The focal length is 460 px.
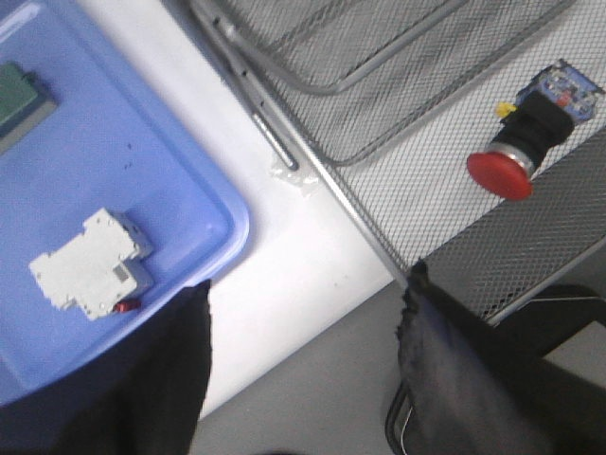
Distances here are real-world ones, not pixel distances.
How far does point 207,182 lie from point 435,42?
0.213 metres

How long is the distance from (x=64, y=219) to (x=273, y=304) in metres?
0.189

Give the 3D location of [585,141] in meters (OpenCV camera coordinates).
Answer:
(0.221, -0.051, 0.367)

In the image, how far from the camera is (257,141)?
395 millimetres

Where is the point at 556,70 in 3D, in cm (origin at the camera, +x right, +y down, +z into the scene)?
(14.0, -7.5, 25.9)

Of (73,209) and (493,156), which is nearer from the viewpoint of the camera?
(493,156)

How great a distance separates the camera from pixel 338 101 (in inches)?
14.44

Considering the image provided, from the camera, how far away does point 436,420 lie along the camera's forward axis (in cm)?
9.7

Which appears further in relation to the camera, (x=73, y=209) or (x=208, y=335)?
(x=73, y=209)

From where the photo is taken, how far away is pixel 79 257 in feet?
1.151

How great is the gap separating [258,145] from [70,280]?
7.03 inches

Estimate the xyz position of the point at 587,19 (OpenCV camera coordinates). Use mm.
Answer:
(229, -151, 378)

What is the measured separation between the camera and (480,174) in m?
0.272

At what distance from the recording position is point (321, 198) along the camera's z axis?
386mm

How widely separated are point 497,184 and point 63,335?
0.347m

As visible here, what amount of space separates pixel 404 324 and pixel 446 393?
26 mm

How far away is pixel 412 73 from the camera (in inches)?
14.80

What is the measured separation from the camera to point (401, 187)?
382 mm

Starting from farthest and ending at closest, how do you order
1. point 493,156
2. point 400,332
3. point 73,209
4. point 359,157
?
point 73,209 → point 359,157 → point 493,156 → point 400,332

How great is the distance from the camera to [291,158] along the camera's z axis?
1.247 feet

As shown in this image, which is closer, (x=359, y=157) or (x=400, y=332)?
(x=400, y=332)

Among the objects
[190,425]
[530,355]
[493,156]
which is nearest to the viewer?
[530,355]

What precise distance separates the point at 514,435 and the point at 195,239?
13.28 inches
